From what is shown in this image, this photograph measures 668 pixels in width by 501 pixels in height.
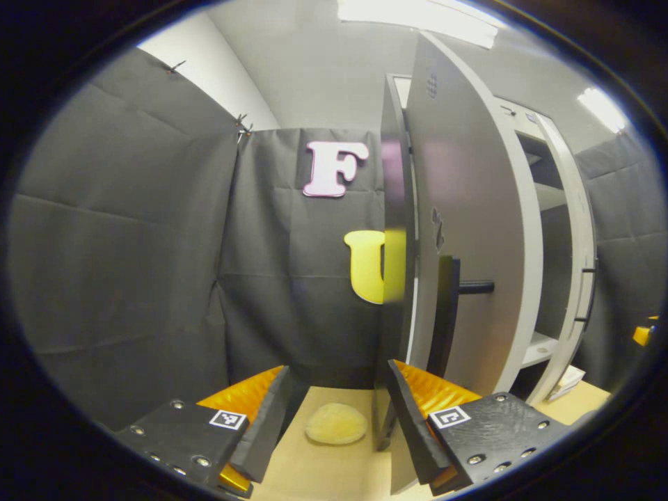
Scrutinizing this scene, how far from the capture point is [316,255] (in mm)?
796

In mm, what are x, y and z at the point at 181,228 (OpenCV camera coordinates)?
(-482, -80, 584)

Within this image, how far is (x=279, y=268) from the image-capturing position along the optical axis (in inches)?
30.58

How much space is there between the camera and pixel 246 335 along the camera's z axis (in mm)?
747

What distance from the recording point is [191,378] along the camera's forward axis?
49.7cm

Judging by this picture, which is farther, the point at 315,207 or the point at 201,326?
the point at 315,207

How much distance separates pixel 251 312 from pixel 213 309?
145 mm

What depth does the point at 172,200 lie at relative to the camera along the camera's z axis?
1.766 ft

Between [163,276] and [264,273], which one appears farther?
[264,273]

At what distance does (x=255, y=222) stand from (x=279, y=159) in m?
0.306

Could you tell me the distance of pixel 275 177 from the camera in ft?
2.641

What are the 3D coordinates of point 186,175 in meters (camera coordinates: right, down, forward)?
(-0.491, -0.287, 0.585)

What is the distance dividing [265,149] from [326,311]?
0.772 meters

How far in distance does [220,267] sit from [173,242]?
235mm

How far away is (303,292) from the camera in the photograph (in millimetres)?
779

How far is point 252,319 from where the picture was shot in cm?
75.3
